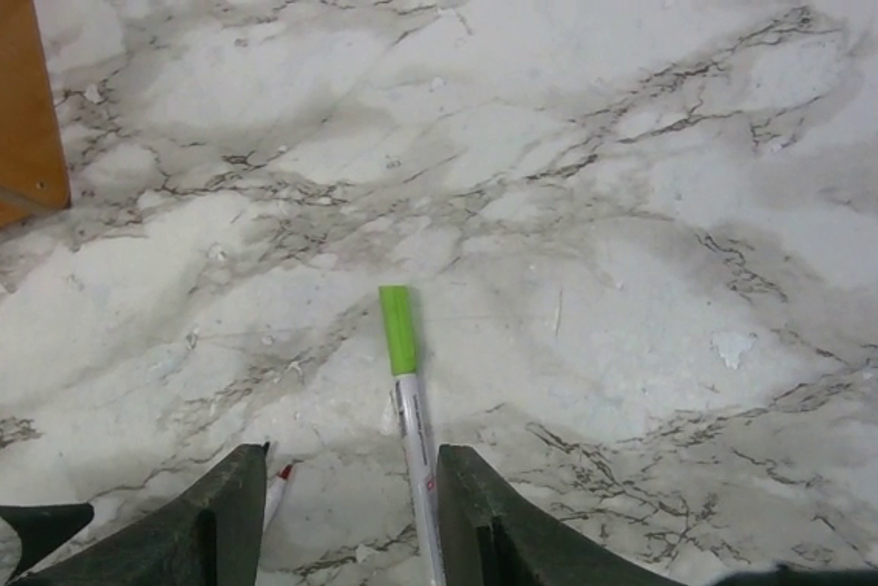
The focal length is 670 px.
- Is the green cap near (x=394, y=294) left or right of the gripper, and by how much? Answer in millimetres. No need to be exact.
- 13 mm to the right.
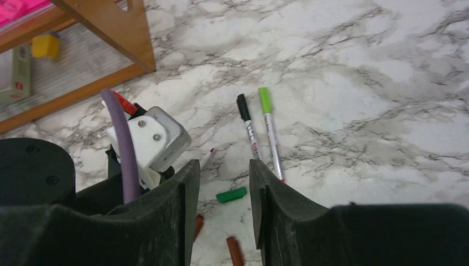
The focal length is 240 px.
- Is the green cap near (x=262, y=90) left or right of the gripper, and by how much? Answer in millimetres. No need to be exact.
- 47 mm to the right.
